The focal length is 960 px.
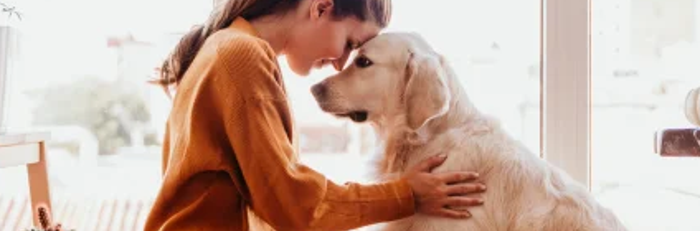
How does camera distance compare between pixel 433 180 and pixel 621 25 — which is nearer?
pixel 433 180

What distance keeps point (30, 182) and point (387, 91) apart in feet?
3.74

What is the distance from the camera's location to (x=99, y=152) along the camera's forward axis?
116 inches

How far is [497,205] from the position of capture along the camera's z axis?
1832 millimetres

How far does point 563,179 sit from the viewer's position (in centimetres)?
192

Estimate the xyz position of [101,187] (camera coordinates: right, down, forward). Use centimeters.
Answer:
(-76, 22, 297)

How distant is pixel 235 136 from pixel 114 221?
1.47 meters

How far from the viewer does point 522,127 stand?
2.90 metres

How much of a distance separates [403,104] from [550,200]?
357 mm

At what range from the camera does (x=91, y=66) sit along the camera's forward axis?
9.63 ft

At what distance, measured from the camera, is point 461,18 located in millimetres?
2878

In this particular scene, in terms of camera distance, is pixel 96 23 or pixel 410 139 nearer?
pixel 410 139

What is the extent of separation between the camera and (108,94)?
9.65ft

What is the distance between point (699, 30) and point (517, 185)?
1334mm

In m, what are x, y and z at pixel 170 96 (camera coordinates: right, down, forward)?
(-0.37, -0.04, 2.01)

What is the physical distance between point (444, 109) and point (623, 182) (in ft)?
3.96

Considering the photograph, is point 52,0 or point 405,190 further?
point 52,0

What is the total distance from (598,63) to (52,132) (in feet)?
5.41

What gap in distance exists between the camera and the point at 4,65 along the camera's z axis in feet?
7.81

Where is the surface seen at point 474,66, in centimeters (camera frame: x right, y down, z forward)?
(38, -15, 289)

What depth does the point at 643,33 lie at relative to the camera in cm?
288
